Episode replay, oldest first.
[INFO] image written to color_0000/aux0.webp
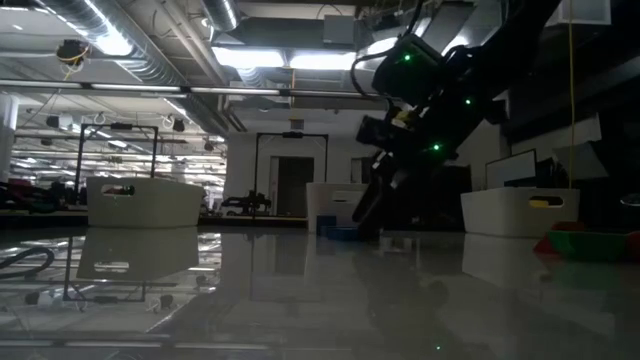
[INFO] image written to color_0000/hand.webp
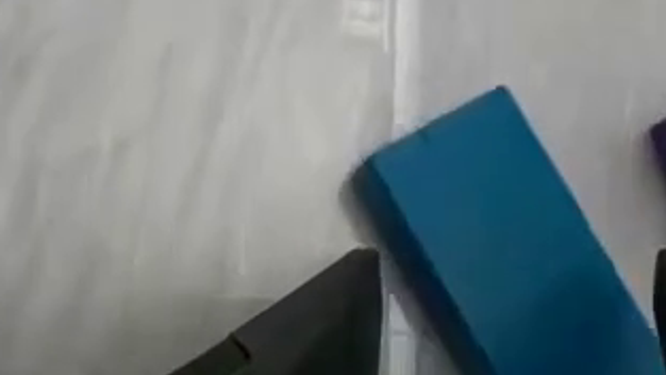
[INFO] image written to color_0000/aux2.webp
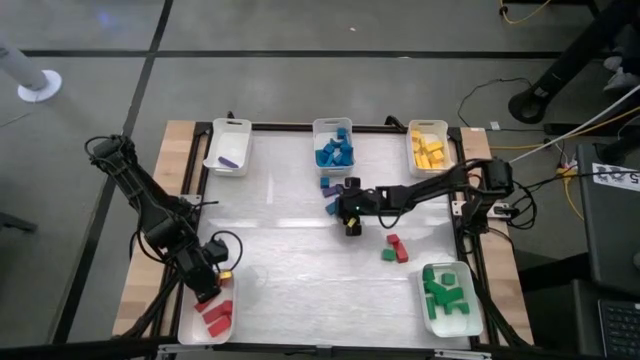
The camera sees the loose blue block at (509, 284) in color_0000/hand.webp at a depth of 11.0cm.
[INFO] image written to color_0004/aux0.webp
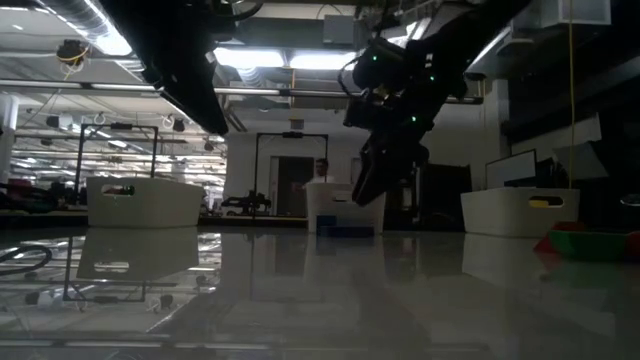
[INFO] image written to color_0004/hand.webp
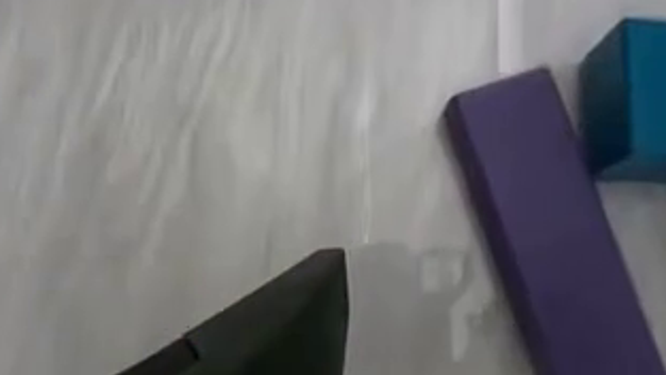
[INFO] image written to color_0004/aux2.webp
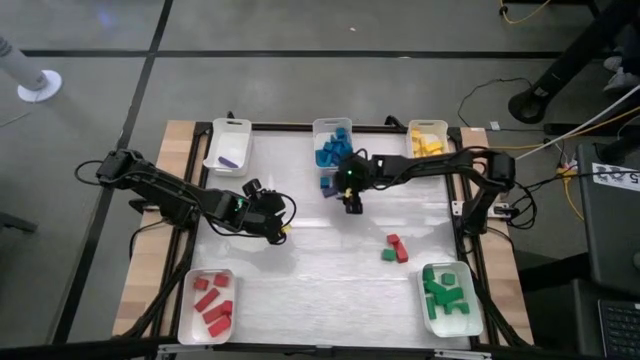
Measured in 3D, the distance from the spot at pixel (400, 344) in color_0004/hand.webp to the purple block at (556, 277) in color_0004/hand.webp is 3.9cm.
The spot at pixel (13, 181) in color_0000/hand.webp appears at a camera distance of 11.5cm.
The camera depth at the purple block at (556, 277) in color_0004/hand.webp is 14.4cm.
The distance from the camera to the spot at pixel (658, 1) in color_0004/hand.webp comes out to 17.1cm.
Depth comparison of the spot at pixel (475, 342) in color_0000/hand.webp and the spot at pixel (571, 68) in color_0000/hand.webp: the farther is the spot at pixel (571, 68) in color_0000/hand.webp.
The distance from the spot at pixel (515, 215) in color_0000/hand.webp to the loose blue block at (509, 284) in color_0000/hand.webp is 1.2cm.
